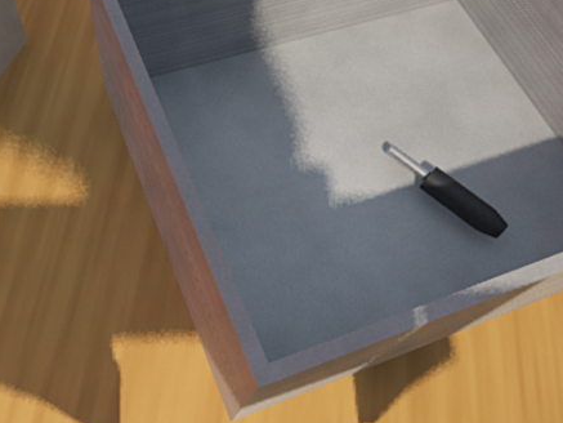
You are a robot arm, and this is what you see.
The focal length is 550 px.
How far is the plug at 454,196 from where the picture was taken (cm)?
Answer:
21.1 centimeters
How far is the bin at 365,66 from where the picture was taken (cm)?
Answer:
24.5 centimeters
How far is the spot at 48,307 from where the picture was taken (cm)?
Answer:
17.7 centimeters
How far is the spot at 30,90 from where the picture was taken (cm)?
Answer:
21.5 centimeters
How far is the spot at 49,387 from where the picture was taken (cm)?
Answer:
16.5 centimeters
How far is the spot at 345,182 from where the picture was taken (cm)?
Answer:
21.6 centimeters
